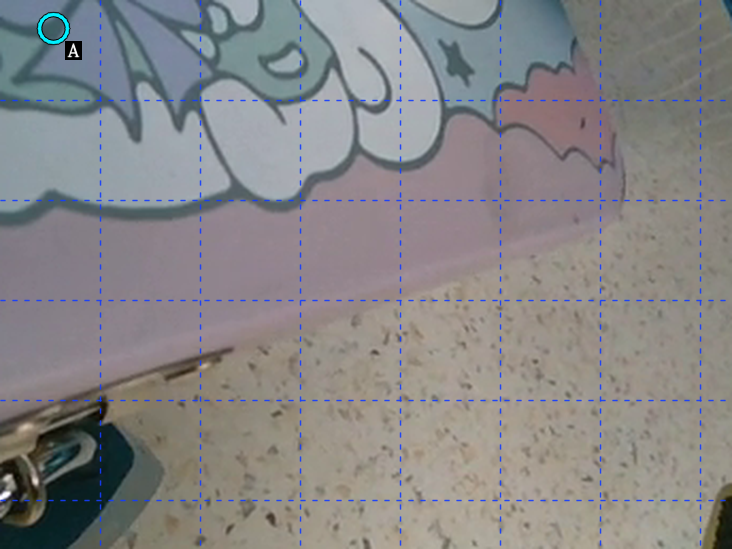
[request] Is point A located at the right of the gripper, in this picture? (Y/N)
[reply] N.
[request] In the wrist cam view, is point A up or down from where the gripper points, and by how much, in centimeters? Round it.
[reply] Up: 6 cm.
